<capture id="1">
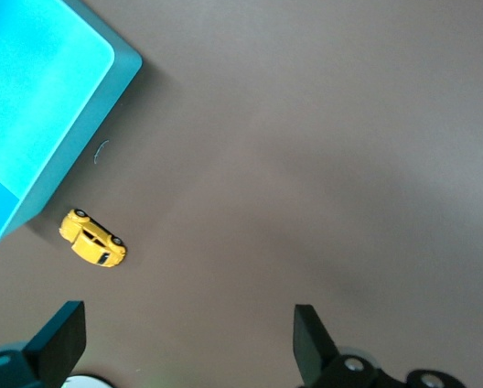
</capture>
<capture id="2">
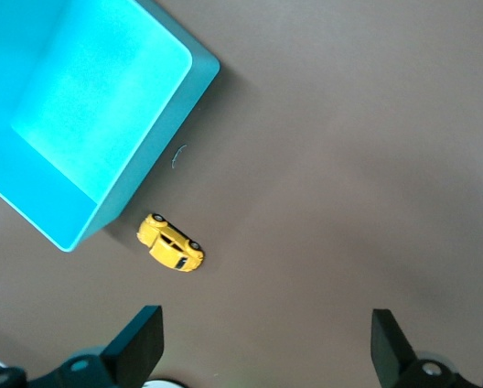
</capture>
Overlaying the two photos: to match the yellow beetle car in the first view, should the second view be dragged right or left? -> left
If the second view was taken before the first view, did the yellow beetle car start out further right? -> yes
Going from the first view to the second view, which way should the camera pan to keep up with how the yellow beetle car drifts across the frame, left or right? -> right
